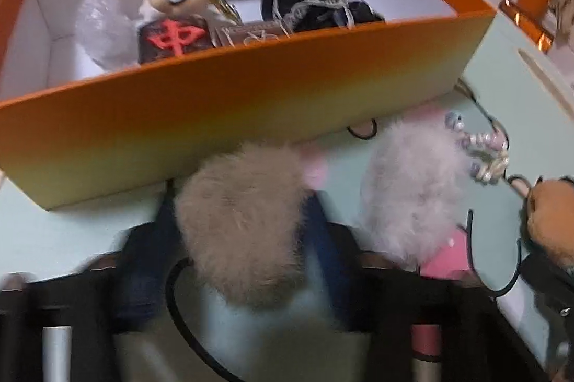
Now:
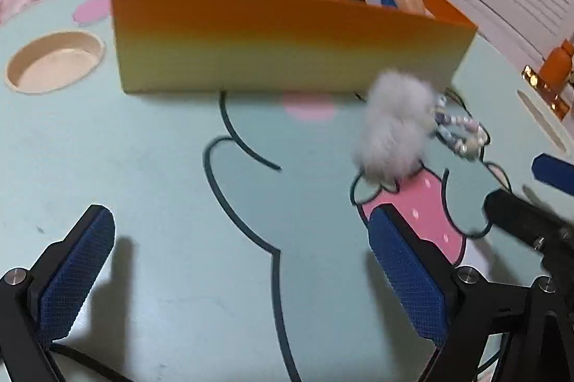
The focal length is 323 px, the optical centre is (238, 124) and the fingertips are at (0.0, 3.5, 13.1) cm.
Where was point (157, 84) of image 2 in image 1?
[78, 195]
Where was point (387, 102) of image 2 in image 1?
[404, 180]
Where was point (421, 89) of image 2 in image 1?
[449, 148]
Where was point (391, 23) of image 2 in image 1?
[391, 40]
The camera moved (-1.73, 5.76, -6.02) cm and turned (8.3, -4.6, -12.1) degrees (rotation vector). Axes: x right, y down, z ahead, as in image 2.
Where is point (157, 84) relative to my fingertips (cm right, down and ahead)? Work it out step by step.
Same point in image 1: (78, 195)
Lens distortion: large, but it has little effect on this depth
With the camera's turn undone = (78, 195) rotated by (-8.3, 4.6, 12.1) degrees = (88, 209)
Parallax in y = 209 - 84 = 125 px
Pixels from centre = 209 - 124 = 85 px
Depth = (focal length * move down - pixels from centre * move ahead) / parallax = (323 * 5.76 - 85 * (-6.02)) / 125 = (1860.48 - (-511.7)) / 125 = 2372.18 / 125 = 19.0 cm
Right of the camera = (x - centre x) * depth / focal length = (157 - 238) * 19.0 / 323 = -4.8 cm
Down from the camera = (y - centre y) * depth / focal length = (84 - 124) * 19.0 / 323 = -2.4 cm
From the fingertips = (right, down, depth) - fingertips = (-4.8, -2.4, 19.0) - (0.0, 3.5, 13.1) = (-4.8, -5.9, 5.9) cm
Would closing now pinch that exact spot? no
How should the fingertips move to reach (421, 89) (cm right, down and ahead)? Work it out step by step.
Same point in image 1: (449, 148)
Lens distortion: too large to triangulate
Depth ≈ 14.7 cm
Right of the camera ≈ 9.5 cm
Down from the camera ≈ -1.8 cm
From the fingertips = (right, down, depth) - fingertips = (9.5, -1.8, 14.7) - (0.0, 3.5, 13.1) = (9.5, -5.3, 1.6) cm
Would closing now pinch that exact spot? no
